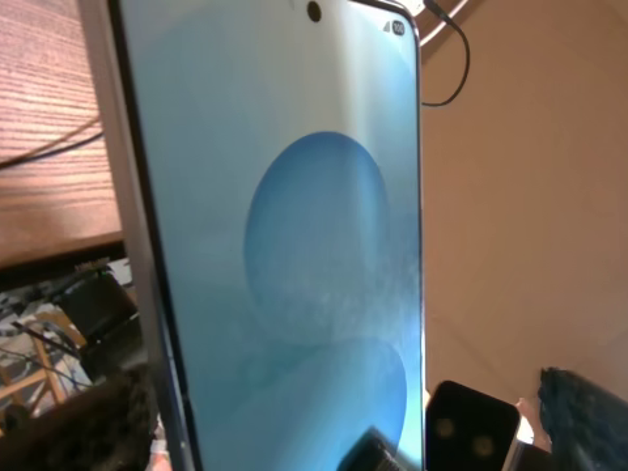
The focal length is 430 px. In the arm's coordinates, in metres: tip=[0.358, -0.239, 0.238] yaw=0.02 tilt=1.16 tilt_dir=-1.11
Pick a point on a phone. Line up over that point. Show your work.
Phone: pixel (280, 236)
Spot straight below the gripper: (353, 386)
Offset right in the image ≈ 0.012 m (measured in the arm's xy plane; from this camera angle, the point appears left of the landing spot)
Offset up in the image ≈ 0.025 m
Image right, in the arm's axes = (cos(yaw), sin(yaw)) = (cos(0.02), sin(0.02)) = (1.000, 0.020)
Image up, in the arm's axes = (-sin(yaw), cos(yaw)) = (-0.020, 1.000)
Move = offset right * image right + offset up * image up = 0.012 * (1.000, 0.020) + 0.025 * (-0.020, 1.000) = (0.011, 0.025) m
New position = tip + move = (0.358, -0.239) + (0.011, 0.025) = (0.369, -0.214) m
Length of the move = sqrt(0.011^2 + 0.025^2) = 0.027 m
Lined up already (within 0.02 m)? 0.027 >= 0.02, so no
